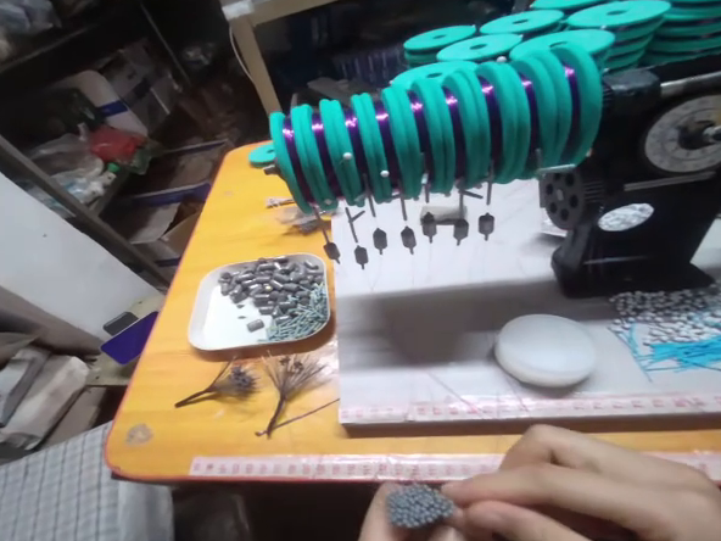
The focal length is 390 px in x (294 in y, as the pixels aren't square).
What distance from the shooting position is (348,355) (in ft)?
0.993

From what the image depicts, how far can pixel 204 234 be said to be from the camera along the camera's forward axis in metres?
0.490

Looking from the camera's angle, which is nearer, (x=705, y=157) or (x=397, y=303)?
(x=705, y=157)

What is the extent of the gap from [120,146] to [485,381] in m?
1.277

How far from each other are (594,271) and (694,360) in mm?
93

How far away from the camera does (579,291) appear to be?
320 mm

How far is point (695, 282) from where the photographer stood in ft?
1.024

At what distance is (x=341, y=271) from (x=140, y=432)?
25.2cm

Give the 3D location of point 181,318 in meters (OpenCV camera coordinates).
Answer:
(-0.186, 0.066, 0.376)

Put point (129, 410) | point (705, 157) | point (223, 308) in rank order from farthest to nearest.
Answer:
point (223, 308) → point (129, 410) → point (705, 157)

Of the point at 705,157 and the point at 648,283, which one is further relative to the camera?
the point at 648,283

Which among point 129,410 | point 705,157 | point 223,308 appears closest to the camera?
point 705,157

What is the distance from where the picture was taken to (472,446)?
0.254 m

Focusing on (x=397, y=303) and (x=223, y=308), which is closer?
(x=397, y=303)

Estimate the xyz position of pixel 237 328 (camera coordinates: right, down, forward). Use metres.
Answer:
(-0.120, 0.074, 0.356)

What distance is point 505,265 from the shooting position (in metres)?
0.353

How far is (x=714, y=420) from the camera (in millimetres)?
247

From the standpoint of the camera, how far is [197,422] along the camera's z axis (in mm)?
286

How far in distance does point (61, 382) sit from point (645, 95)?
1.161 metres

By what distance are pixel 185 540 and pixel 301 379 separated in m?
0.752

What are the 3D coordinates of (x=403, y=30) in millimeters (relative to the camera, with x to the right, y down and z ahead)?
(79, -644, 831)

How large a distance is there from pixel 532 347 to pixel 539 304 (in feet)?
0.209

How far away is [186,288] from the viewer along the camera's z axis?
410mm
